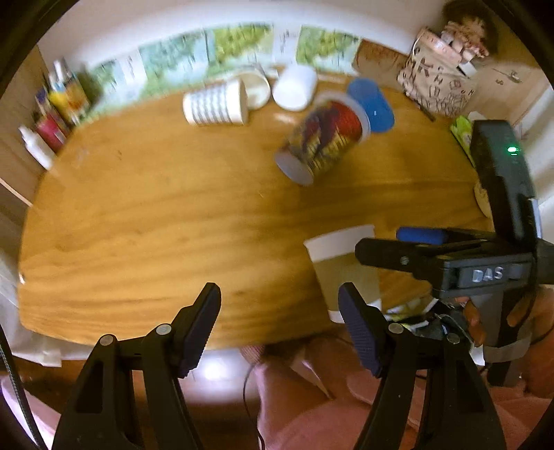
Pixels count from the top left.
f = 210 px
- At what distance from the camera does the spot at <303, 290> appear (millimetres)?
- About 223 millimetres
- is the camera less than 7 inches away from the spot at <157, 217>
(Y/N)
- N
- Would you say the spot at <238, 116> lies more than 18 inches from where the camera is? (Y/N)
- N
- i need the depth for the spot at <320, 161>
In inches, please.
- About 8.8 inches
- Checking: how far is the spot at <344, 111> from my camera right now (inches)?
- About 8.7 inches
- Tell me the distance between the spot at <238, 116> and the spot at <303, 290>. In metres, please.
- About 0.241 metres
